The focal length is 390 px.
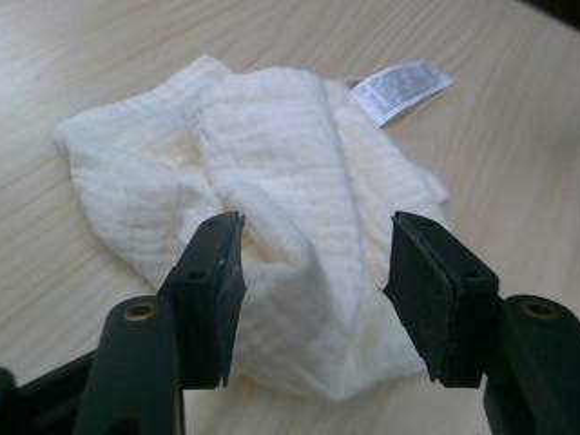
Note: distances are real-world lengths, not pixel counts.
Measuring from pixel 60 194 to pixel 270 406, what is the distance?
12.8 centimetres

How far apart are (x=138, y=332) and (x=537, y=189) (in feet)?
0.834

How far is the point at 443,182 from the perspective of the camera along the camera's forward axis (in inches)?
8.94

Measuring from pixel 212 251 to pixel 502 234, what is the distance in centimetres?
18.9

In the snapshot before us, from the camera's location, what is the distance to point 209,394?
0.143 meters

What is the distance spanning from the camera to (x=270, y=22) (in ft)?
0.916

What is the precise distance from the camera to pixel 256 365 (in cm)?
13.3

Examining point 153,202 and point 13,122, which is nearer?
point 153,202

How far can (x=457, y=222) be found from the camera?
21.4 cm

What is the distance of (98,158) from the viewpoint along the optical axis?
16.6cm

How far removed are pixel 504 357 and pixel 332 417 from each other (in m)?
0.097

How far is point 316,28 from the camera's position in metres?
0.287

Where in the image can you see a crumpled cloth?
(276, 209)

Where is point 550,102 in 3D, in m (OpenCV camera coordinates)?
(0.195, -0.087, 0.299)

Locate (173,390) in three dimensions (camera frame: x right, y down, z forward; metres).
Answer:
(-0.015, 0.023, 0.051)

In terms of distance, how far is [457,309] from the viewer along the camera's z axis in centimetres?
7.1

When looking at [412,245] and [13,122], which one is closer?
[412,245]

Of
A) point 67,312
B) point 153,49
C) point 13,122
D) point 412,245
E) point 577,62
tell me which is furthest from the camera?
point 577,62
